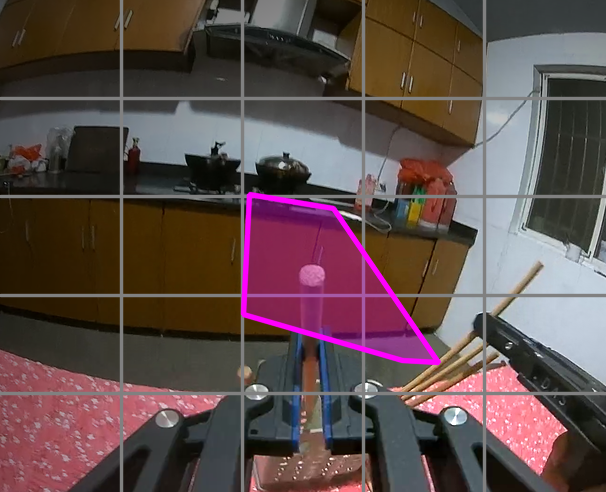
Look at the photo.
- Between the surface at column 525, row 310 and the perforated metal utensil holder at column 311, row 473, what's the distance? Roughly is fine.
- 1.7 meters
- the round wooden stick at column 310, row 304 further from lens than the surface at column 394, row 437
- yep
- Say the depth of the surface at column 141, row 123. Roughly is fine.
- 1.5 meters
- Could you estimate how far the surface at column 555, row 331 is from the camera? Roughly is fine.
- 1.1 meters
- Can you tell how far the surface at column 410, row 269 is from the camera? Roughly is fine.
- 1.7 meters
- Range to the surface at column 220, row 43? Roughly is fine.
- 1.2 meters
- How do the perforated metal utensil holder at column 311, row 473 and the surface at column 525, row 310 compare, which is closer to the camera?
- the perforated metal utensil holder at column 311, row 473
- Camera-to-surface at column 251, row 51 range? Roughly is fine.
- 1.3 meters
